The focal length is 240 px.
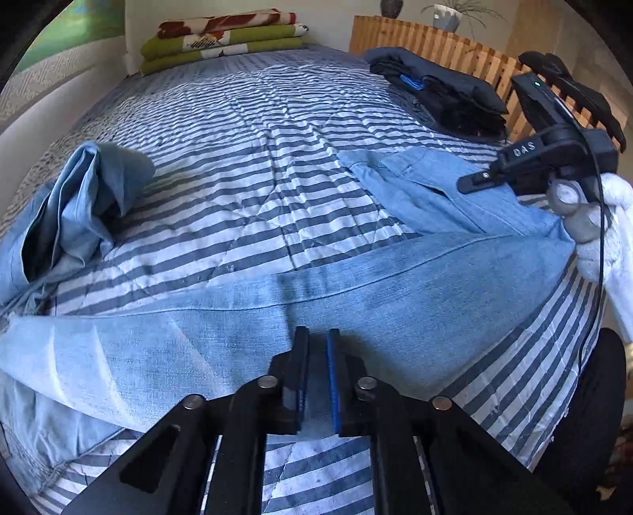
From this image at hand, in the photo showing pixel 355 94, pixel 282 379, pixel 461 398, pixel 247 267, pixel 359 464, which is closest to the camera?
pixel 282 379

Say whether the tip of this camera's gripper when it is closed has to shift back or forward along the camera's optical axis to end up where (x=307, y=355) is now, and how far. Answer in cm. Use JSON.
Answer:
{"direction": "back", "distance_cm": 3.0}

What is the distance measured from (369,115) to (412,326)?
391 millimetres

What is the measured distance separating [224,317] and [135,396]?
0.08 m

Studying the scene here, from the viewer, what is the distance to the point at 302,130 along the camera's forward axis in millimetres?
310

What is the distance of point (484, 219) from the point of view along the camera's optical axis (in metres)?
0.21

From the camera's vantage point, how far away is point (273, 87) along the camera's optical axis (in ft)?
1.39

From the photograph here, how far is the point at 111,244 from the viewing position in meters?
0.17

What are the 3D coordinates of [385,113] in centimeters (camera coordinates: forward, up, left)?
(38.8, 30.7, -13.5)

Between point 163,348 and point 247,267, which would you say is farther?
point 247,267

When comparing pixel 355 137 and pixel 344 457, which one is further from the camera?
pixel 355 137

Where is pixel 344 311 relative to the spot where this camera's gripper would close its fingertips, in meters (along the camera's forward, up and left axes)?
(0.017, 0.010, -0.018)

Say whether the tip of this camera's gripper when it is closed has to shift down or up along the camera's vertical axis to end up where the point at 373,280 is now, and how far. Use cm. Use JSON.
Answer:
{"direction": "up", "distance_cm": 2.8}

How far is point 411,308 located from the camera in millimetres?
150

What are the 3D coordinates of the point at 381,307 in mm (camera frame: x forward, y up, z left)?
(150, -24, -42)

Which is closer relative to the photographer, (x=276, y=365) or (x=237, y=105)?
(x=276, y=365)

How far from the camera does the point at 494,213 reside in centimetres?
21.1

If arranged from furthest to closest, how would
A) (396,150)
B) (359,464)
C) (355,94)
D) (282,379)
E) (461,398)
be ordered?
(355,94) > (396,150) > (461,398) > (359,464) > (282,379)

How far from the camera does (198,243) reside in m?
0.19

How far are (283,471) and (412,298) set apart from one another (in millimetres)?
137

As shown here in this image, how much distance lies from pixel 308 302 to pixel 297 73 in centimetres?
66.4

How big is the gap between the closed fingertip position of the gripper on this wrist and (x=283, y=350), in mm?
21

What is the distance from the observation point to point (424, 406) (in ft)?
0.22

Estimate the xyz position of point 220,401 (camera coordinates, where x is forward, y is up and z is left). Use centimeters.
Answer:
(7.3, -4.7, 3.4)

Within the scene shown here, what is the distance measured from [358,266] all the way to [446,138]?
1.290 ft

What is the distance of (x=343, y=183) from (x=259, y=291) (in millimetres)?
160

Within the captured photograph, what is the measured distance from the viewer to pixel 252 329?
137 mm
